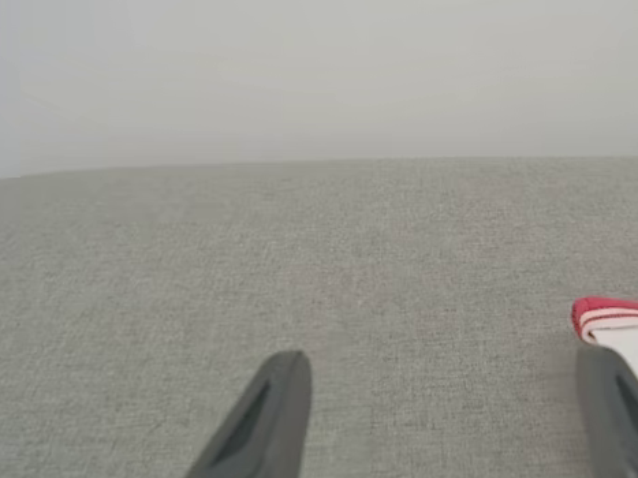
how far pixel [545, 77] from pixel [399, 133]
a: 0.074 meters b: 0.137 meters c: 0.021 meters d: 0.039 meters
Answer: b
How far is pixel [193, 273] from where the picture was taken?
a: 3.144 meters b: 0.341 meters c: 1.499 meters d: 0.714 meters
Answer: b
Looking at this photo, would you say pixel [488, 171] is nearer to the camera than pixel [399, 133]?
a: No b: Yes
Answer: b
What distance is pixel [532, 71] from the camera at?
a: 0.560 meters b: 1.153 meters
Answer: a
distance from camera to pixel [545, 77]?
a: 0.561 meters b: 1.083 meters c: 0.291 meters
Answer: a
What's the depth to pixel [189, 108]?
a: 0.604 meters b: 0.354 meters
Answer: a
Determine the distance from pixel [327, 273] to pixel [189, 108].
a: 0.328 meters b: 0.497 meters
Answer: a
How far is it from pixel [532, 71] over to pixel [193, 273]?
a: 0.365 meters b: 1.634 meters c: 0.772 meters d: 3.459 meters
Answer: a
